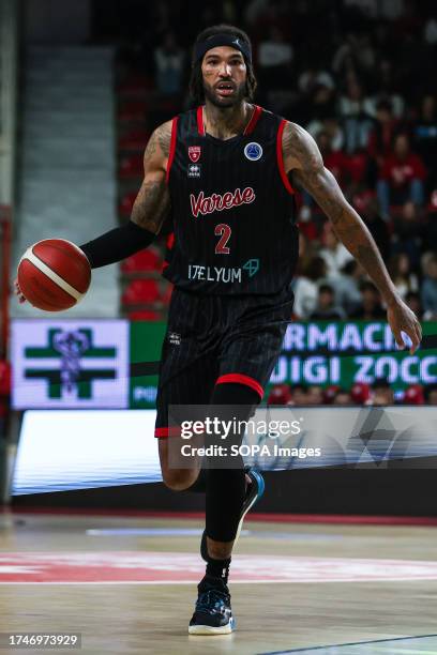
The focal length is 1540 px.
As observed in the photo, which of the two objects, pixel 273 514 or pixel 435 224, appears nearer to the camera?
pixel 273 514

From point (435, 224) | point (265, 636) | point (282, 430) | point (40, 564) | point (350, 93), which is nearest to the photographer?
point (265, 636)

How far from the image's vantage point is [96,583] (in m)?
7.80

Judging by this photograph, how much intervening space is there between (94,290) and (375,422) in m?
8.48

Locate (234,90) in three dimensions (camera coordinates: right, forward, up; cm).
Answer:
(6, 624, 96)

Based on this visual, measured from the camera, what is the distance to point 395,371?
44.0 feet

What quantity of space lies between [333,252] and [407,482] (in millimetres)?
5433

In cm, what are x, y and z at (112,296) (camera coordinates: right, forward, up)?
(-138, 2011, 40)

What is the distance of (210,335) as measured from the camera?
6.25 m

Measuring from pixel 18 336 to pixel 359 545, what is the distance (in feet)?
16.1

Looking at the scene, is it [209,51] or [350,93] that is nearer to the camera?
[209,51]

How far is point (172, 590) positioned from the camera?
7566mm

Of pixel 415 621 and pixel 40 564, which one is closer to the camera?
pixel 415 621

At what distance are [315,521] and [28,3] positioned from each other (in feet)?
47.6

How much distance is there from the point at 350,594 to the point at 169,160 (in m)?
2.39

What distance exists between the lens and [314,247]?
1811 cm

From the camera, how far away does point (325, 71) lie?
22.0 m

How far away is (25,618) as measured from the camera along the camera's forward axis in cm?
629

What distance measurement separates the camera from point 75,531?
11531 mm

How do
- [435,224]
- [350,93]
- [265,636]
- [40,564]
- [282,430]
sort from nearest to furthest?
[265,636]
[40,564]
[282,430]
[435,224]
[350,93]

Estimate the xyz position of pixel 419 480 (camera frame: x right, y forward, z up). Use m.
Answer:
(1.63, 12.53, -1.24)

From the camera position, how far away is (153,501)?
13.1 meters

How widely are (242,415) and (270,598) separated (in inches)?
59.3
